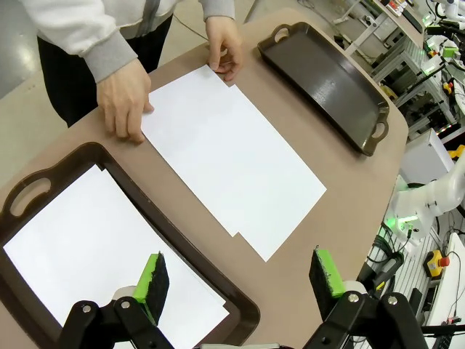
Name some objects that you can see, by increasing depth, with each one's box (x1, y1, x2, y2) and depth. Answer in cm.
1. brown plastic tray: [0, 143, 260, 349]; 26.6 cm
2. brown plastic tray: [258, 22, 389, 156]; 66.4 cm

